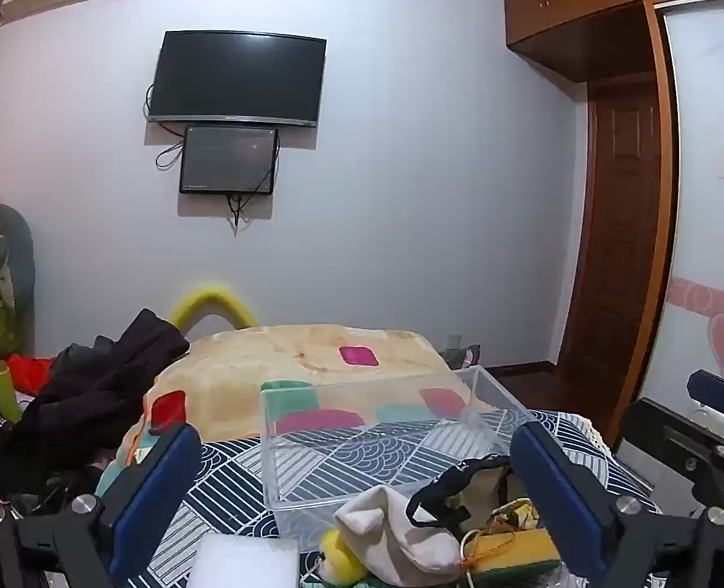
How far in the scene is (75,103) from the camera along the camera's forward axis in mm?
1143

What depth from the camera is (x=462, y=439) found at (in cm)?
40.4

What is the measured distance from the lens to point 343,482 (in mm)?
336

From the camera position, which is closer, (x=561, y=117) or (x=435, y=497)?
(x=435, y=497)

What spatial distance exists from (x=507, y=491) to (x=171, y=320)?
158.1cm

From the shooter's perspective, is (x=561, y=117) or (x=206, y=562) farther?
(x=561, y=117)

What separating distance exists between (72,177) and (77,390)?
1.130 meters

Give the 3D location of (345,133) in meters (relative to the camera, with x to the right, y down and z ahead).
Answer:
(-0.073, -0.739, 1.603)

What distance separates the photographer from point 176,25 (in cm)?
122.0

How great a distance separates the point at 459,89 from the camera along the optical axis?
1.730 meters

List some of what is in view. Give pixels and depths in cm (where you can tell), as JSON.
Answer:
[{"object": "pale cream sock", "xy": [405, 534], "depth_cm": 20.1}, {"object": "black strap", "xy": [454, 489], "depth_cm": 21.0}, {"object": "yellow sponge", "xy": [517, 553], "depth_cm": 18.5}, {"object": "clear plastic box", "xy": [387, 437]}, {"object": "yellow ball", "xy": [338, 559], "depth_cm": 20.9}]

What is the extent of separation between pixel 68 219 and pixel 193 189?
62.6 cm

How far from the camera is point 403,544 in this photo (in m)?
0.195

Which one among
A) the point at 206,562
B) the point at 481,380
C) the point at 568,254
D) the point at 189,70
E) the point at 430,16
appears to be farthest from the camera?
the point at 568,254

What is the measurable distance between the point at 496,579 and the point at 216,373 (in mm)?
612

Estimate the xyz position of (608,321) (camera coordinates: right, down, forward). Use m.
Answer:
(1.487, 0.143, 1.897)

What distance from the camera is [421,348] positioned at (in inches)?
40.54

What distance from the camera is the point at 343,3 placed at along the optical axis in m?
1.433
